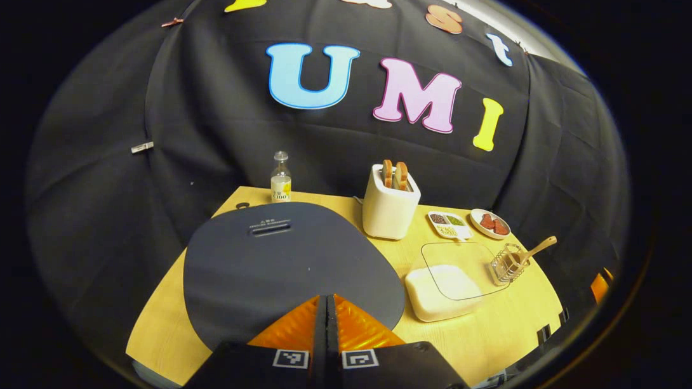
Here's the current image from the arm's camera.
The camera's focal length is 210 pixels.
Which object has the greater depth, the point at [245, 346] or the point at [263, 76]?
[a] the point at [245, 346]
[b] the point at [263, 76]
[b] the point at [263, 76]
Tell me how far into the scene the point at [346, 237] sits, measured from the camera.
[a] 4.0 cm
[b] 12.7 cm
[c] 7.1 cm
[d] 22.5 cm
[d] 22.5 cm
What's the depth of the point at [181, 101] in this frame?
[a] 134.8 cm
[b] 51.3 cm
[c] 83.1 cm
[b] 51.3 cm
Now determine: the point at [336, 77] or the point at [473, 159], which is farther from the camera?
[a] the point at [336, 77]
[b] the point at [473, 159]
[b] the point at [473, 159]
